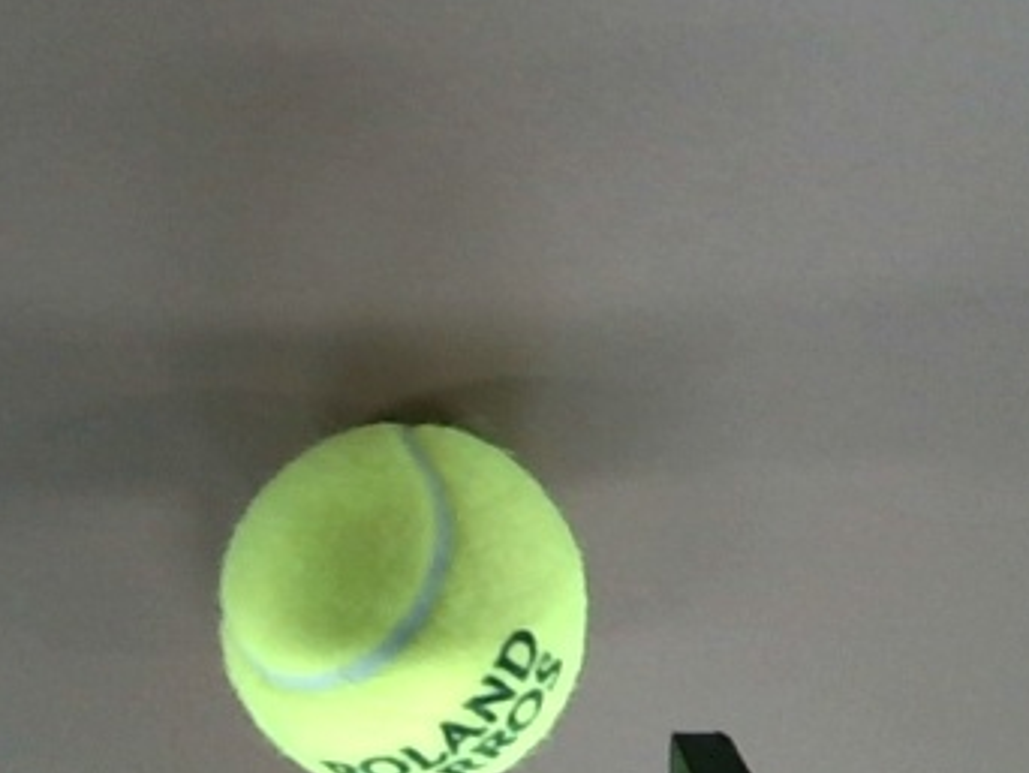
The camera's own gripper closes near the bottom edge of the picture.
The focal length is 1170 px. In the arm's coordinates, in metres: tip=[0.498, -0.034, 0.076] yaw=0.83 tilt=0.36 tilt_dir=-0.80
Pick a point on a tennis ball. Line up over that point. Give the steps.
Tennis ball: at (401, 569)
Spot straight below the gripper: (338, 632)
Offset right in the picture ≈ 0.010 m
Offset up in the picture ≈ 0.007 m
Picture right, in the arm's axes = (cos(yaw), sin(yaw)) = (cos(0.83), sin(0.83)) = (0.675, 0.738)
Picture up, in the arm's axes = (-sin(yaw), cos(yaw)) = (-0.738, 0.675)
Move = offset right × picture right + offset up × picture up = 0.010 × (0.675, 0.738) + 0.007 × (-0.738, 0.675) = (0.002, 0.012) m
Target = tip + move = (0.498, -0.034) + (0.002, 0.012) = (0.500, -0.022) m
Length of the move = √(0.002² + 0.012²) = 0.012 m
Lined up before the move (within 0.02 m)? 0.012 < 0.02, so yes
